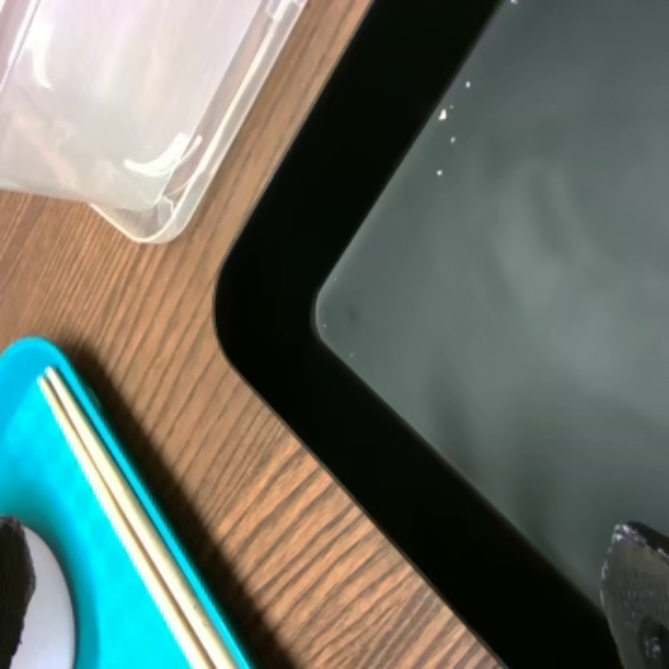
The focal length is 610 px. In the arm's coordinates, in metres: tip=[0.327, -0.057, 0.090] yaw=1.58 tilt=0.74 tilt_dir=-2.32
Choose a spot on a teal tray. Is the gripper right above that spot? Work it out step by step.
Teal tray: pixel (12, 474)
Going straight down, the gripper lands at: (503, 466)
Offset right in the picture ≈ -0.269 m
Offset up in the picture ≈ -0.031 m
Picture right, in the arm's axes = (cos(yaw), sin(yaw)) = (cos(1.58), sin(1.58)) = (-0.009, 1.000)
Picture up, in the arm's axes = (-sin(yaw), cos(yaw)) = (-1.000, -0.009)
Move = offset right × picture right + offset up × picture up = -0.269 × (-0.009, 1.000) + (-0.031) × (-1.000, -0.009) = (0.033, -0.269) m
New position = tip + move = (0.327, -0.057) + (0.033, -0.269) = (0.360, -0.326) m
Distance to move = √(0.033² + (-0.269)²) = 0.271 m
Lined up (within 0.02 m)? 0.271 ≥ 0.02, so no
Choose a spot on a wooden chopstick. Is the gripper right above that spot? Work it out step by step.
Wooden chopstick: pixel (123, 495)
Going straight down, the gripper lands at: (503, 466)
Offset right in the picture ≈ -0.164 m
Offset up in the picture ≈ -0.026 m
Picture right, in the arm's axes = (cos(yaw), sin(yaw)) = (cos(1.58), sin(1.58)) = (-0.009, 1.000)
Picture up, in the arm's axes = (-sin(yaw), cos(yaw)) = (-1.000, -0.009)
Move = offset right × picture right + offset up × picture up = -0.164 × (-0.009, 1.000) + (-0.026) × (-1.000, -0.009) = (0.027, -0.164) m
New position = tip + move = (0.327, -0.057) + (0.027, -0.164) = (0.354, -0.221) m
Distance to move = √(0.027² + (-0.164)²) = 0.166 m
Lined up (within 0.02 m)? 0.166 ≥ 0.02, so no
